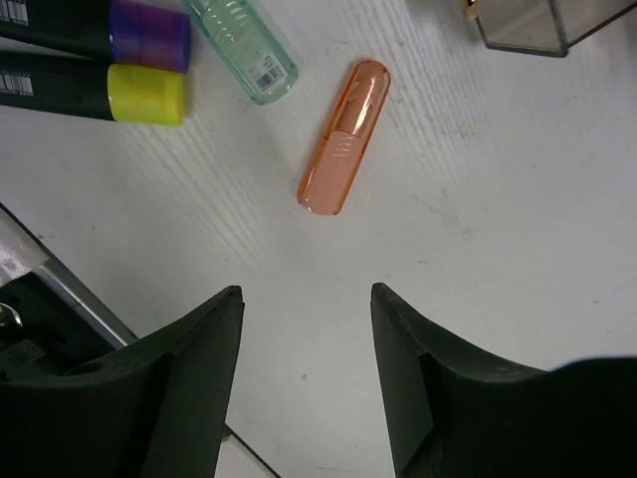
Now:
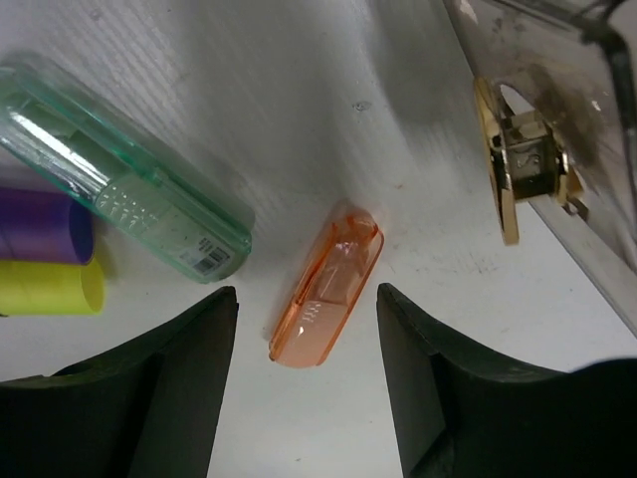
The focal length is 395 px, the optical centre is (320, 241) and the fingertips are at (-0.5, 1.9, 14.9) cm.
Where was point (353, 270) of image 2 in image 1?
[369, 103]
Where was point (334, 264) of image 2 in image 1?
[355, 94]
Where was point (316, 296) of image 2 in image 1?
[340, 127]
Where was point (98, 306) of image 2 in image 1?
[181, 121]
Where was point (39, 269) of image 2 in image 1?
[151, 79]
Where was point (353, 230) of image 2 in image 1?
[370, 68]
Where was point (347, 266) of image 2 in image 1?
[364, 99]
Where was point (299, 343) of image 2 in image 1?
[322, 181]
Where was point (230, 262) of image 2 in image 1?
[283, 80]
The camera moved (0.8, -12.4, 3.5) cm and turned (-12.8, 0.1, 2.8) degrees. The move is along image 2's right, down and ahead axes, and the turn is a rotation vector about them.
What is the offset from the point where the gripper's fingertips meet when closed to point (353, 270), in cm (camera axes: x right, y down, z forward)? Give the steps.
Same point in image 1: (369, 103)
Lens distortion: small
Corrected for the turn = (369, 103) rotated by (12.8, -0.1, -2.8) degrees = (364, -9)
Parallax in y = -9 - 270 = -279 px
Pixels from centre = -9 - 241 = -250 px
Depth = (focal length * move down - pixels from centre * move ahead) / parallax = (395 * (-12.4) - (-250) * 3.5) / (-279) = (-4898 - (-875)) / (-279) = -4023 / (-279) = 14.4 cm
Right of the camera = (x - centre x) * depth / focal length = (353 - 320) * 14.4 / 395 = 1.2 cm
Down from the camera = (y - centre y) * depth / focal length = (270 - 241) * 14.4 / 395 = 1.1 cm
From the fingertips = (right, down, depth) - fingertips = (1.2, 1.1, 14.4) - (-0.5, 1.9, 14.9) = (1.7, -0.8, -0.5) cm
Between the fingers? yes
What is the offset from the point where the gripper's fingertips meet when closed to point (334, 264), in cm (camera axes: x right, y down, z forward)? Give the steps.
Same point in image 1: (355, 94)
Lens distortion: small
Corrected for the turn = (355, 94) rotated by (12.8, -0.1, -2.8) degrees = (348, -19)
Parallax in y = -19 - 264 = -283 px
Pixels from centre = -19 - 241 = -260 px
Depth = (focal length * move down - pixels from centre * move ahead) / parallax = (395 * (-12.4) - (-260) * 3.5) / (-283) = (-4898 - (-910)) / (-283) = -3988 / (-283) = 14.1 cm
Right of the camera = (x - centre x) * depth / focal length = (334 - 320) * 14.1 / 395 = 0.5 cm
Down from the camera = (y - centre y) * depth / focal length = (264 - 241) * 14.1 / 395 = 0.8 cm
From the fingertips = (right, down, depth) - fingertips = (0.5, 0.8, 14.1) - (-0.5, 1.9, 14.9) = (1.0, -1.1, -0.8) cm
Between the fingers? maybe
